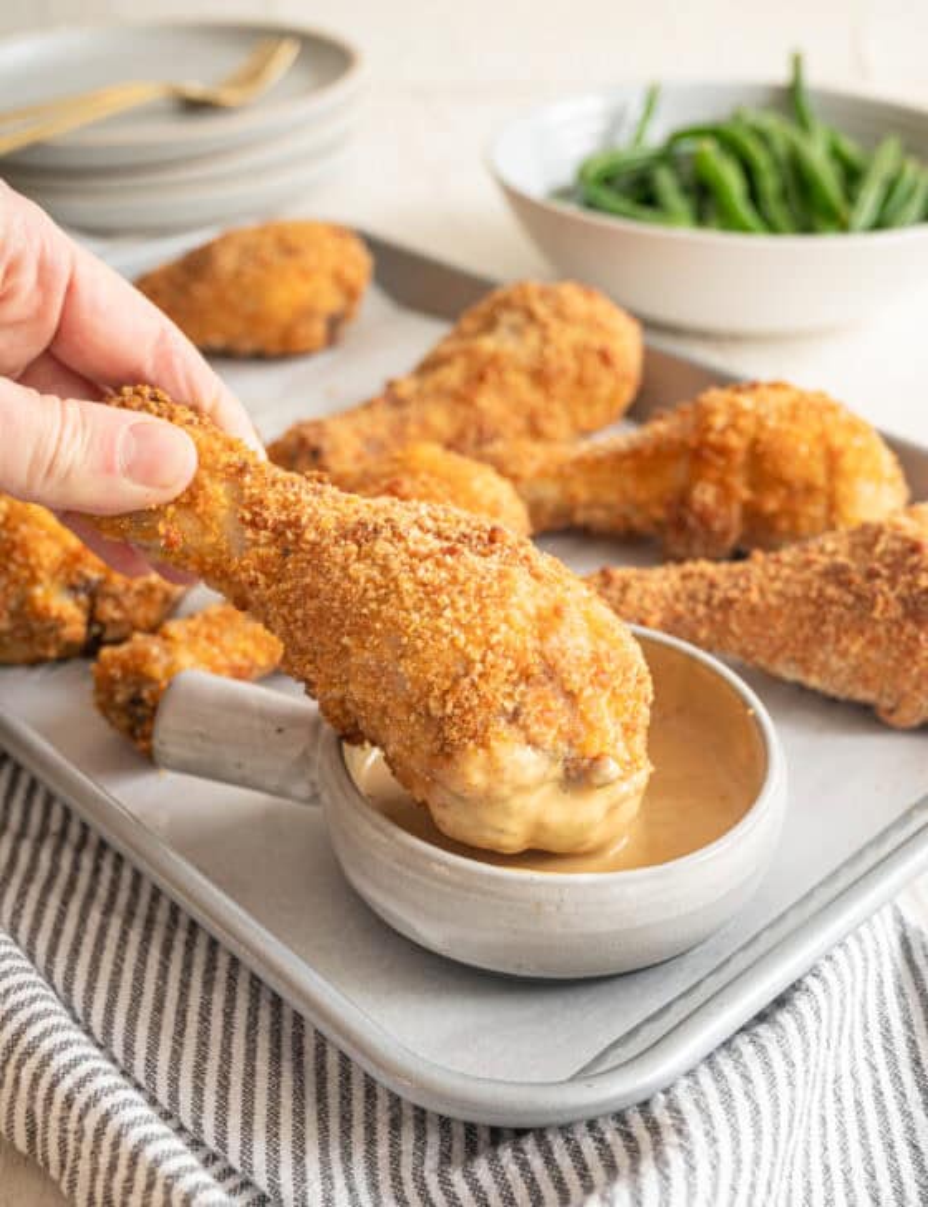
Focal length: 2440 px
Give an estimate of the overall length of the ceramic dipping bowl at 458,881. I need it in m. Leave out the unit.
Answer: 0.122
What's the minimum gripper opening that fits around the ceramic dipping bowl at 458,881, in m? Leave out the unit.
Answer: 0.076
What's the z-distance of the bowl rim at 595,879 from the camera, in m? Leave out the unit.
Answer: 0.486
How long would the bowl rim at 595,879 be if I held it up to a ruler, in m? Leave out the unit.
Answer: 0.095
